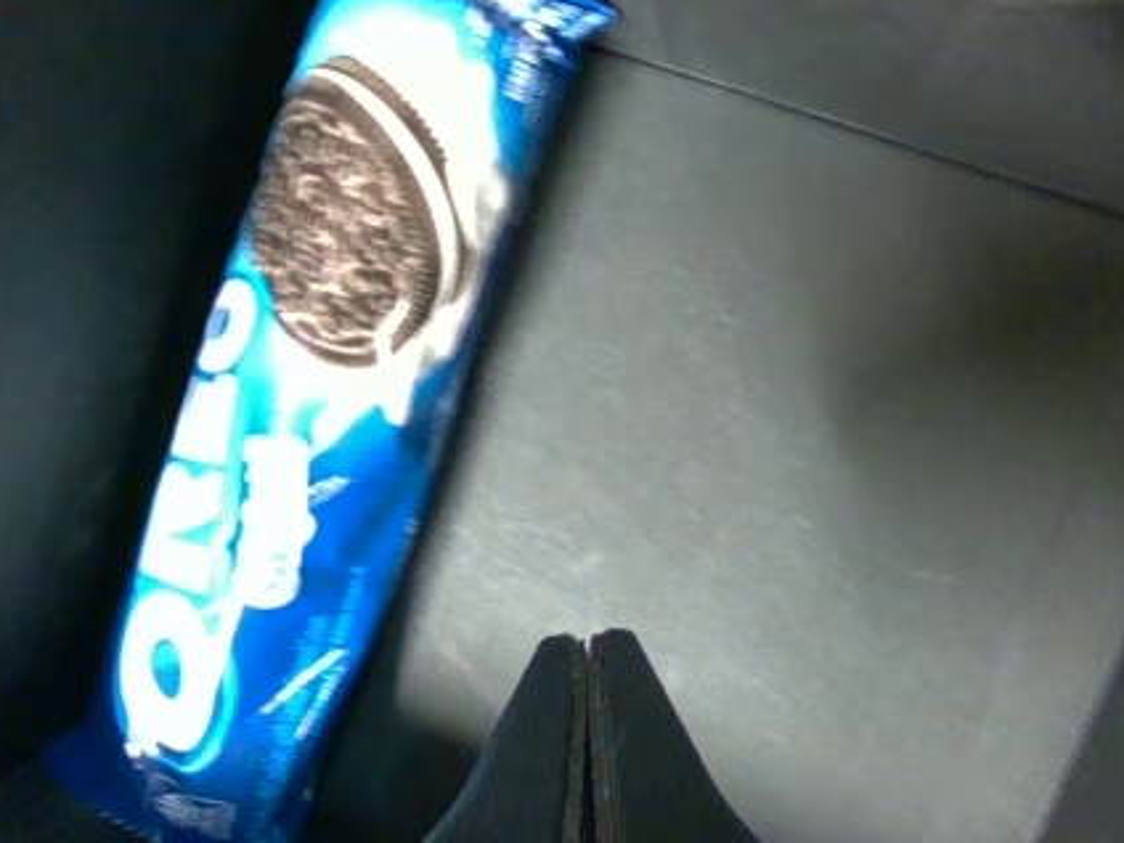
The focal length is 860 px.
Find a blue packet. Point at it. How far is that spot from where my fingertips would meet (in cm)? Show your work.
Where the fingertips would meet: at (573, 699), depth: about 9.5 cm
Blue packet: at (444, 46), depth: about 14.0 cm
Forward = object depth - fingertip depth = 14.0 - 9.5 = 4.5 cm
Right of the fingertips: about -2.1 cm
Down from the fingertips: about -9.0 cm
Straight-line distance = sqrt(forward^2 + right^2 + down^2) = sqrt(4.5^2 + (-2.1)^2 + (-9.0)^2) = 10.3 cm
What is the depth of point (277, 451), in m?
0.15
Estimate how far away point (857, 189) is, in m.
0.17
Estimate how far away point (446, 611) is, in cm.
18.6
